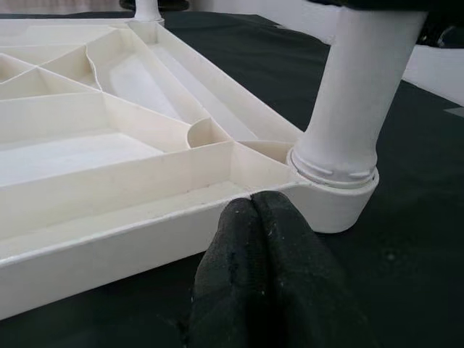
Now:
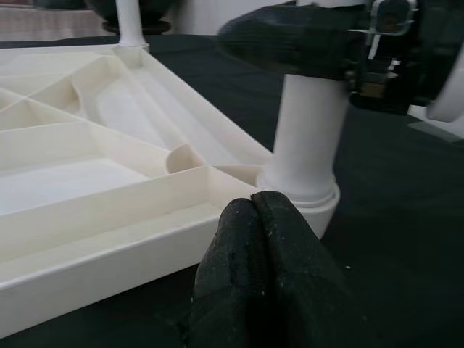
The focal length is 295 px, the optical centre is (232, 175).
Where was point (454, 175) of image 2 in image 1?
out of view
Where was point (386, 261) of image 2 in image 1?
[432, 253]
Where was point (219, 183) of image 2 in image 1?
[244, 159]
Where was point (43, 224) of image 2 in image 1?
[53, 197]
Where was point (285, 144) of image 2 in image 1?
[324, 116]
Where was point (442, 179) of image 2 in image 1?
out of view
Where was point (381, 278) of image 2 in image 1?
[427, 271]
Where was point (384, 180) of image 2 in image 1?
[422, 166]
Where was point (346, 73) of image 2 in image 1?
moved
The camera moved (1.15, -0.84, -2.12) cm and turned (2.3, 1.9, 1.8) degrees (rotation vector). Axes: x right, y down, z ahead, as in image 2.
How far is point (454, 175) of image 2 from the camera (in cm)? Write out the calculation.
Same point in image 1: out of view, so can't triangulate
Estimated depth ≈ 30.7 cm
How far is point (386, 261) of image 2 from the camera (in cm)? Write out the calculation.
Same point in image 1: (432, 253)
Lens distortion: small
Corrected for the turn = (432, 253) rotated by (-2.3, -1.9, -1.8) degrees = (423, 258)
Disparity in x = 423 - 386 = 37 px
Pixels from centre = 423 - 232 = 191 px
Depth = (focal length · move right - pixels from centre · move ahead) / disparity = (295 · 1.15 - 191 · (-2.12)) / 37 = (339.25 - (-404.92)) / 37 = 744.17 / 37 = 20.1 cm
